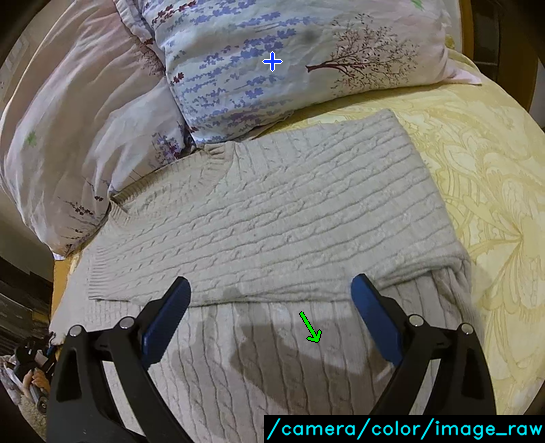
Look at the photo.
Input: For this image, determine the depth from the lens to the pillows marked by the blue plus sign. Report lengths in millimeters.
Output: Estimated at 151 millimetres.
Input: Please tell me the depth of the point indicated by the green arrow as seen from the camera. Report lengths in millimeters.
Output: Its depth is about 109 millimetres.
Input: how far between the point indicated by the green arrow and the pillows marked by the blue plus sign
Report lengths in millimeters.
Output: About 224 millimetres.
